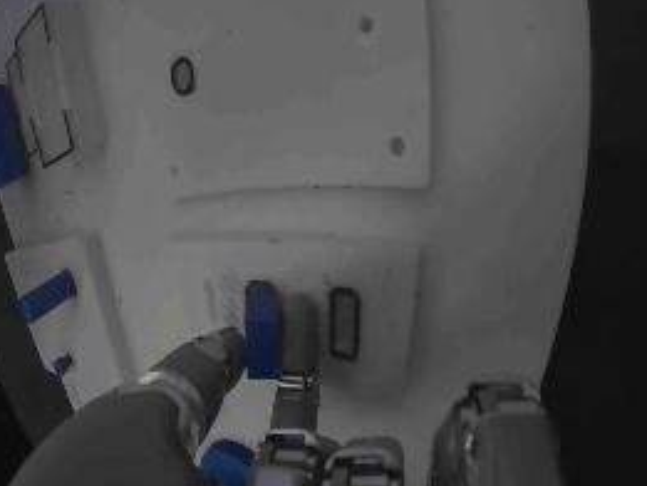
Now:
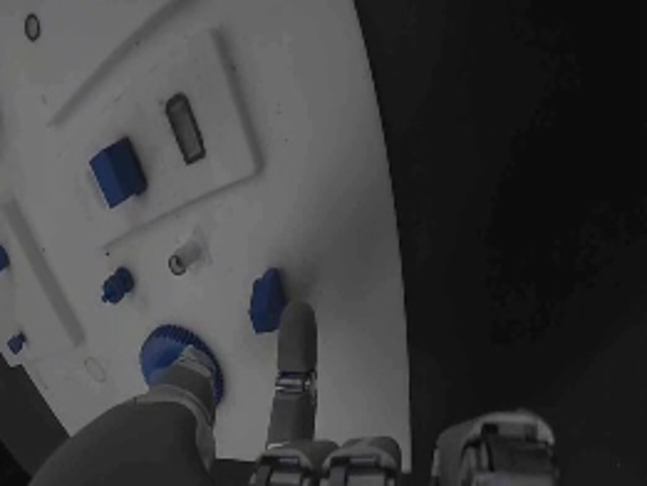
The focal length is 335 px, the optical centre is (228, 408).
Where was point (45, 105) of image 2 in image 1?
[174, 179]
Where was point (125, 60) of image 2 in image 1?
[293, 194]
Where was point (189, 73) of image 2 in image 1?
[373, 278]
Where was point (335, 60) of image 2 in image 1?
[514, 353]
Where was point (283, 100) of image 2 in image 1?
[450, 354]
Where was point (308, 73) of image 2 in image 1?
[485, 347]
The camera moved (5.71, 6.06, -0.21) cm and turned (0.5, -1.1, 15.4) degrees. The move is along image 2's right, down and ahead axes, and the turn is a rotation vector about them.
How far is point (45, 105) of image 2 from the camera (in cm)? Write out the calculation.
Same point in image 1: (174, 179)
Lens distortion: too large to triangulate
Depth by eye: about 13.7 cm
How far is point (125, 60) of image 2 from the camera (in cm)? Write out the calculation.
Same point in image 1: (293, 194)
Lens distortion: too large to triangulate
Depth by eye: about 12.0 cm
